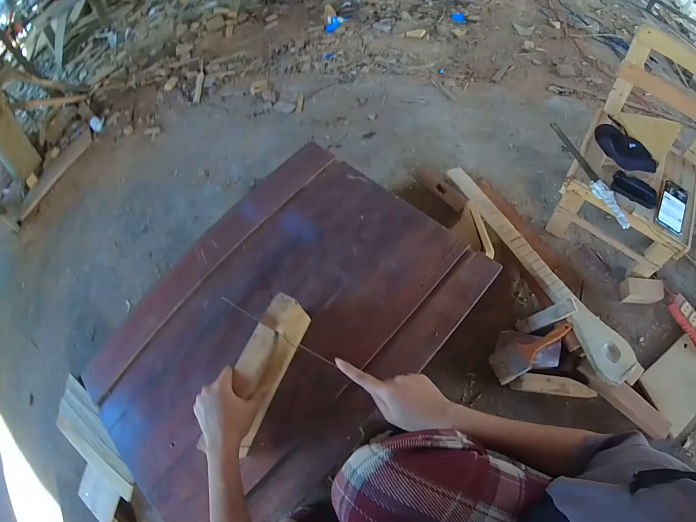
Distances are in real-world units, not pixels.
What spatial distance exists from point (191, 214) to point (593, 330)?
1.10 m

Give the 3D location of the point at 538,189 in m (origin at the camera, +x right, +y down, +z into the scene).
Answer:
(0.519, -0.198, 0.893)

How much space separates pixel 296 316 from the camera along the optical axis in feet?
1.87

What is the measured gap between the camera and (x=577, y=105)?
104.0 centimetres

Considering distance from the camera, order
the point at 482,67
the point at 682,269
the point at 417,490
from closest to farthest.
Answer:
1. the point at 417,490
2. the point at 682,269
3. the point at 482,67

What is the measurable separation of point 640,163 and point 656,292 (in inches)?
13.64

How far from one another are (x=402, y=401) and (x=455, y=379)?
1.070ft

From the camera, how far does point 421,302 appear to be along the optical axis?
610 mm

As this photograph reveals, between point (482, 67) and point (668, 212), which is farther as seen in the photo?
point (482, 67)

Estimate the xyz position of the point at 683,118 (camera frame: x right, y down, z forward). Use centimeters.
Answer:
(149.3, -65.2, 103.4)

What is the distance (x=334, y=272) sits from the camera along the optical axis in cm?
66.0

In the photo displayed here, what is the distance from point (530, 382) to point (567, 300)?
18.7cm

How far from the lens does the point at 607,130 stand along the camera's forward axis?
59.8 centimetres

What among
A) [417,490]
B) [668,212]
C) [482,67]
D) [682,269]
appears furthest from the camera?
[482,67]

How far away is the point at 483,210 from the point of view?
2.726 feet

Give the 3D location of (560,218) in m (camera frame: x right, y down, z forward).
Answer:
(0.499, -0.099, 0.756)

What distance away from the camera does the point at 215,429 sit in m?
0.42

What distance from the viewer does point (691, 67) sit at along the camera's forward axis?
0.43 meters

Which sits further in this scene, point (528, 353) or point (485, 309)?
point (485, 309)

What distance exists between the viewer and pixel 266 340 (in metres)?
0.52

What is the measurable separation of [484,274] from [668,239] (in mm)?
429

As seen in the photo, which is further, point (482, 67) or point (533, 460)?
point (482, 67)

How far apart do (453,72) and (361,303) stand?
1.04 meters
